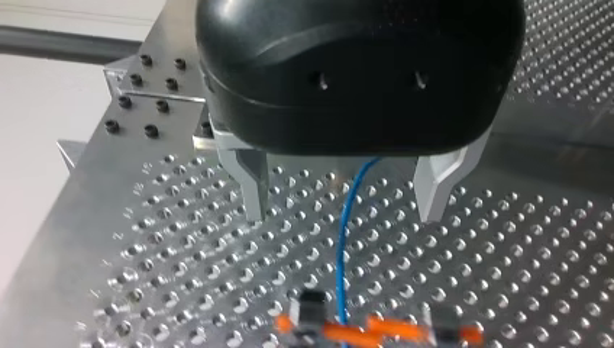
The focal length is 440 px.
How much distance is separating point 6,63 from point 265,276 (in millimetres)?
364

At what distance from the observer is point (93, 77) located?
17.28 inches

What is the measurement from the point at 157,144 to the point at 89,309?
0.134 m

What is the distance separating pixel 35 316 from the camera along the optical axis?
0.241m

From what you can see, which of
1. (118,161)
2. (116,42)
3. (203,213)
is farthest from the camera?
(116,42)

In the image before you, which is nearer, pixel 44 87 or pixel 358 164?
pixel 358 164

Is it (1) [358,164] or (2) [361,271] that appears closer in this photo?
(2) [361,271]

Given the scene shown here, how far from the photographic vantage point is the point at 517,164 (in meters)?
0.359

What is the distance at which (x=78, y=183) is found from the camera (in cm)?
30.2

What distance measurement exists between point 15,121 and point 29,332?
0.224 m

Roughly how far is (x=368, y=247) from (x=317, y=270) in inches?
1.55

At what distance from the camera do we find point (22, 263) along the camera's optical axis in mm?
261

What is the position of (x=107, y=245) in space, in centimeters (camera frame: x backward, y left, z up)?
(-27.3, 12.6, -3.6)

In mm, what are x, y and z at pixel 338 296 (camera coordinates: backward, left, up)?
(-262, -16, -65)

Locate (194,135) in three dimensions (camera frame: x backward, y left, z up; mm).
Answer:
(-336, 89, 40)

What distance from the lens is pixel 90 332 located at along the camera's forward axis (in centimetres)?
23.8

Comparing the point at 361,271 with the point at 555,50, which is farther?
the point at 555,50

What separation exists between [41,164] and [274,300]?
0.226m

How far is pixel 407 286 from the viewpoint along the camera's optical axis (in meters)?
0.276

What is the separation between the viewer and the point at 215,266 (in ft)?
0.889

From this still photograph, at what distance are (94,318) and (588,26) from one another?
0.600m

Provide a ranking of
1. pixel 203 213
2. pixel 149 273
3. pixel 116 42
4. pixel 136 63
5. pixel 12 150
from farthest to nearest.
pixel 116 42 > pixel 136 63 > pixel 12 150 > pixel 203 213 > pixel 149 273

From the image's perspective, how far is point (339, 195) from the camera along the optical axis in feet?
1.046
